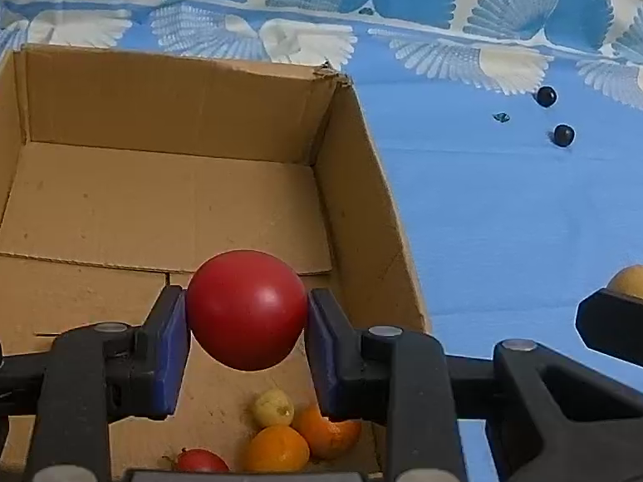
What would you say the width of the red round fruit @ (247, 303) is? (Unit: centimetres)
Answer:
The true width of the red round fruit @ (247, 303) is 2.9 centimetres.
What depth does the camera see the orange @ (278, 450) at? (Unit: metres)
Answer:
Seen from the camera, the orange @ (278, 450) lies at a depth of 0.329 metres.
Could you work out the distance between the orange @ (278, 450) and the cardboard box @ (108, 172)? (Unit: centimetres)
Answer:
The vector from the orange @ (278, 450) to the cardboard box @ (108, 172) has a length of 28.5 centimetres.
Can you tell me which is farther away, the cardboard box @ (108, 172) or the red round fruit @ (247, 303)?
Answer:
When the cardboard box @ (108, 172) and the red round fruit @ (247, 303) are compared by camera distance, the farther is the cardboard box.
